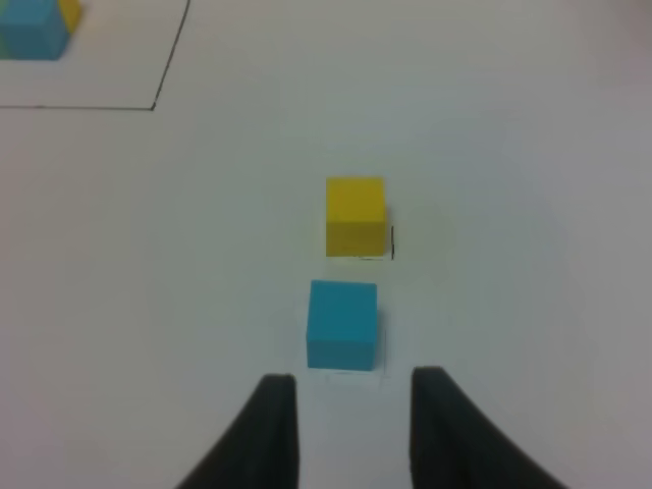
Find the depth of point (633, 57). -> From the lens, point (633, 57) is about 60.2 cm away.
closest to cam between point (350, 60) and point (378, 242)? -> Point (350, 60) and point (378, 242) differ in depth, and the closer of them is point (378, 242).
From where this photo was taken, how far away is point (406, 72)? -> Point (406, 72) has a depth from the camera of 58.0 cm.
Is point (23, 147) nearer the camera than point (74, 466), or is it the reverse? -> For point (23, 147) versus point (74, 466), closer to the camera is point (74, 466).
